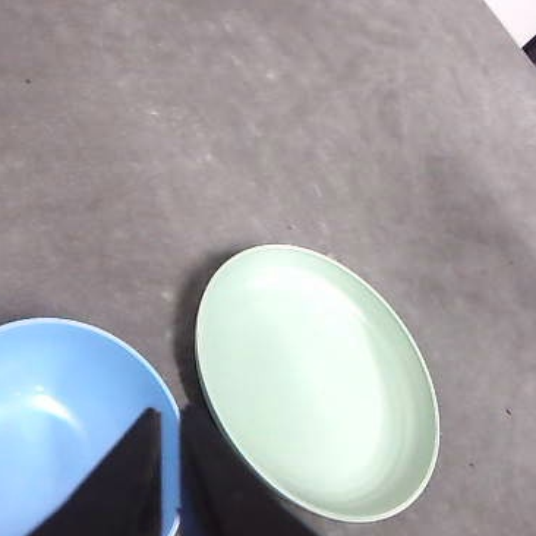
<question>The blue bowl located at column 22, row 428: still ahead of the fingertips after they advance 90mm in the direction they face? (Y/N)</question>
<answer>Y</answer>
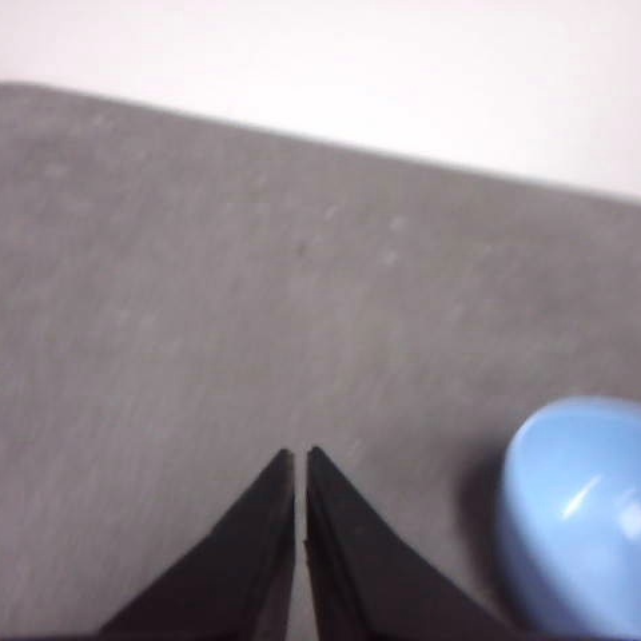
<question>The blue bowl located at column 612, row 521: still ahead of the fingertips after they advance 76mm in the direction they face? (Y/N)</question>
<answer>Y</answer>
